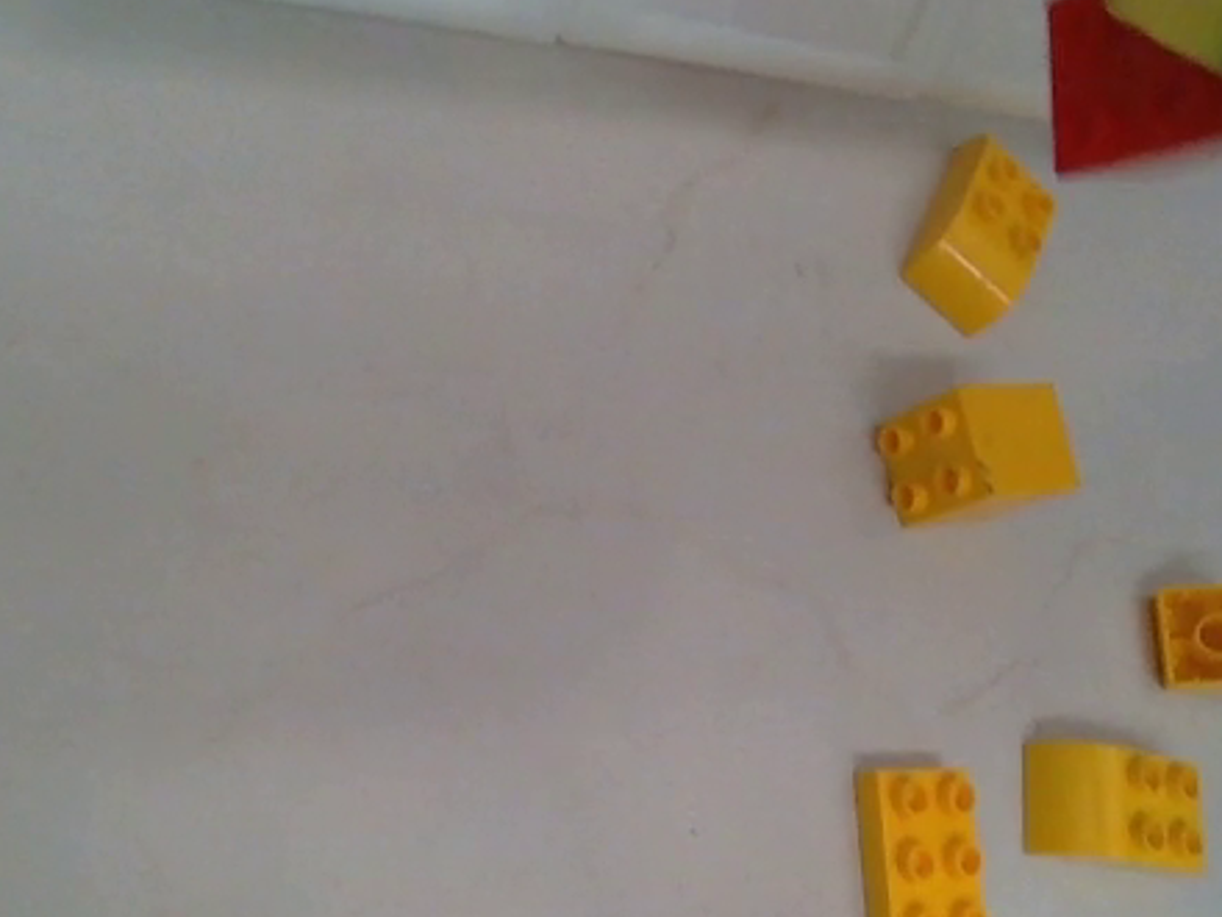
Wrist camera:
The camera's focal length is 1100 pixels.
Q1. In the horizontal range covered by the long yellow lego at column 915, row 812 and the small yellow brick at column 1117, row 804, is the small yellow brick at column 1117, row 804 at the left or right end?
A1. right

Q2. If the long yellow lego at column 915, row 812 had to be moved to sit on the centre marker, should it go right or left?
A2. left

